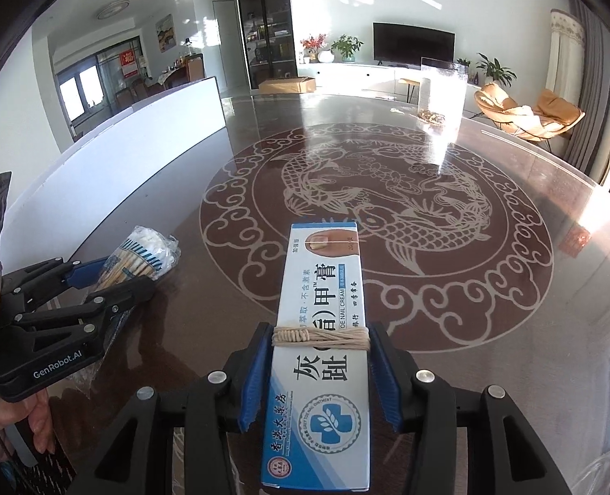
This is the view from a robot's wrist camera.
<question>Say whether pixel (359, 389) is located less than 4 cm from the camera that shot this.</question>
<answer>No</answer>
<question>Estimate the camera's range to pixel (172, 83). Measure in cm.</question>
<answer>Roughly 302.2 cm.</answer>
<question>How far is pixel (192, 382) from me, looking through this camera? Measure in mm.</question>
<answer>Roughly 113 mm from the viewpoint.</answer>
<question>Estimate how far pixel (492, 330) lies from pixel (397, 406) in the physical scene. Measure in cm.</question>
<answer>I get 10.1 cm.</answer>
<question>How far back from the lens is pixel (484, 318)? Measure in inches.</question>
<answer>4.7 in from the camera.</answer>
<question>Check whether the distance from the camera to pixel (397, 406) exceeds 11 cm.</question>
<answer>No</answer>
